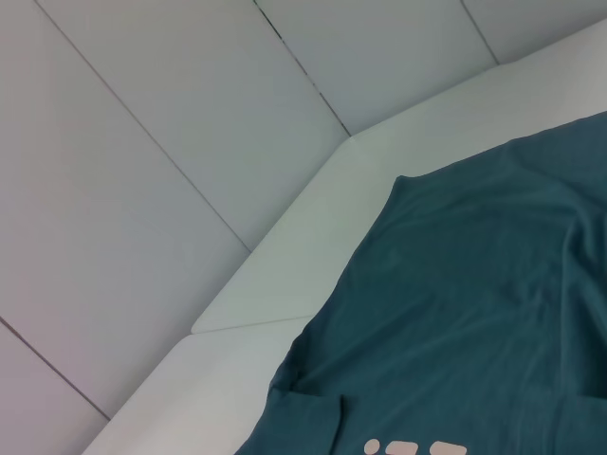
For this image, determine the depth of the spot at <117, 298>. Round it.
38 inches.
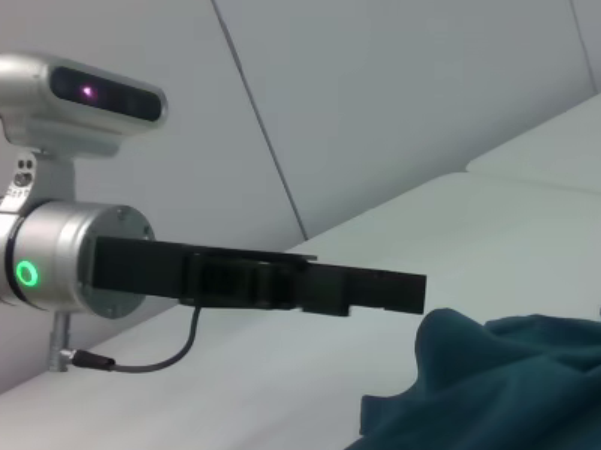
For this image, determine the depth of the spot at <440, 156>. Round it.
40 inches.
